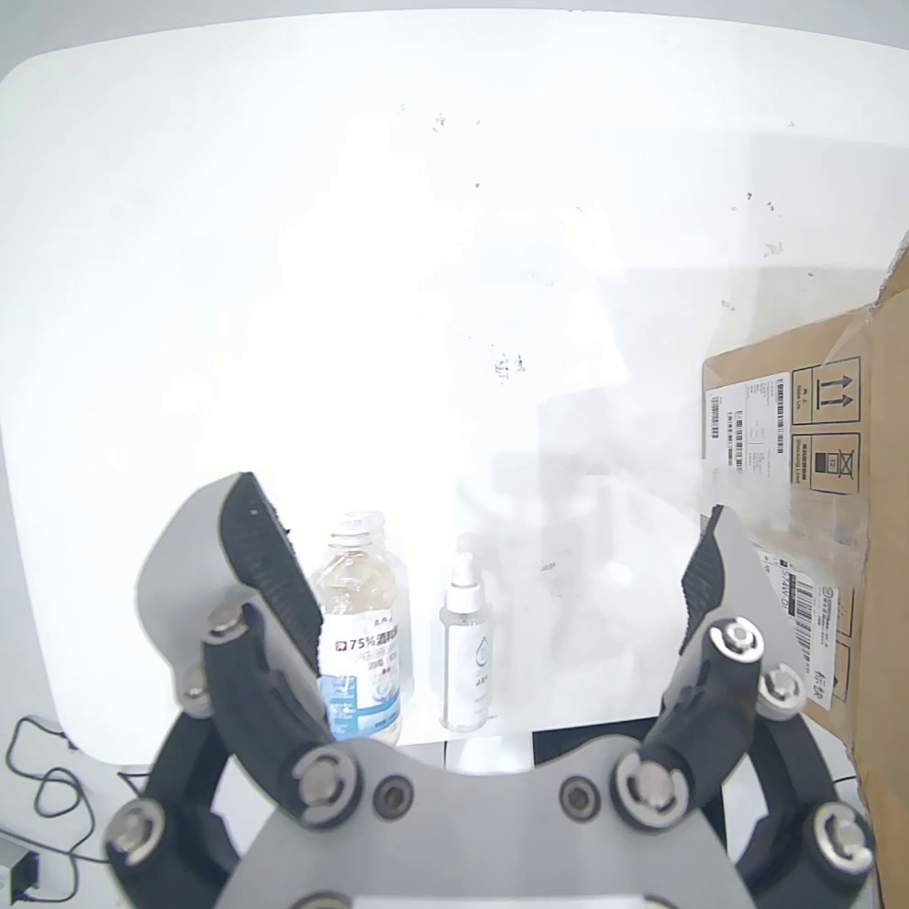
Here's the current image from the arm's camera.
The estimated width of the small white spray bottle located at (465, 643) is 3.6 cm.
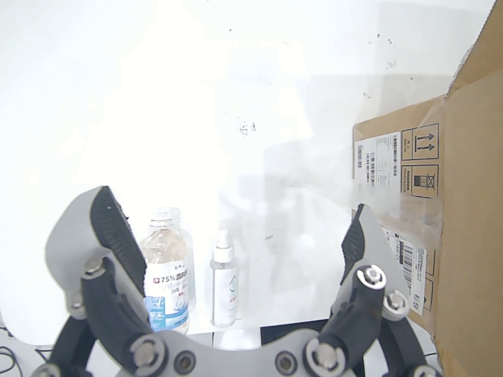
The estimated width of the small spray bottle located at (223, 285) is 3.8 cm.
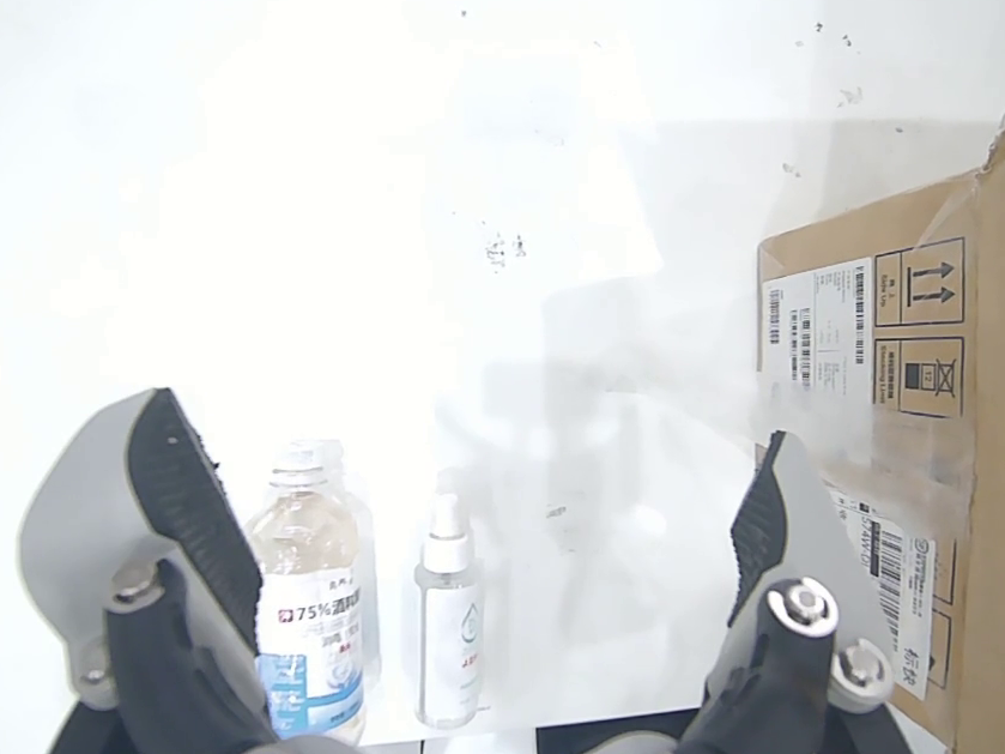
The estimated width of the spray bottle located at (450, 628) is 3.7 cm.
